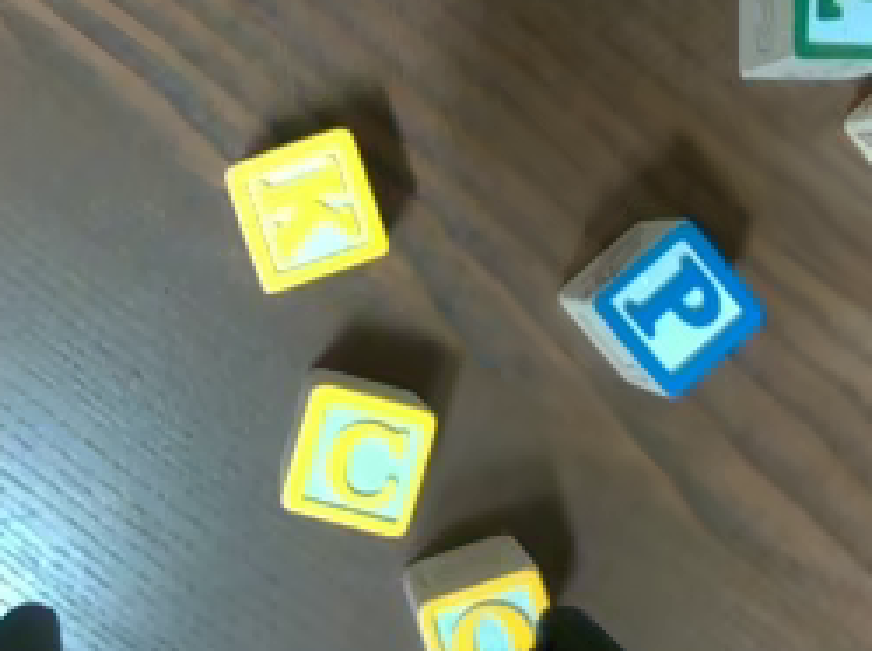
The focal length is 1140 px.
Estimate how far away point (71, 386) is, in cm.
28.6
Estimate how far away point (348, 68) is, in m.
0.285
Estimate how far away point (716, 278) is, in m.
0.257
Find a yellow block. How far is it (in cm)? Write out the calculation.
Position in the image: (302, 201)
Endpoints: (241, 231), (368, 189)
Size in pixels = √((368 - 241)² + (231 - 189)²) = 134 px
Real size ≈ 3.0 cm
Distance = focal length · real size / size in pixels = 1140 · 3.0 / 134 = 25.5 cm
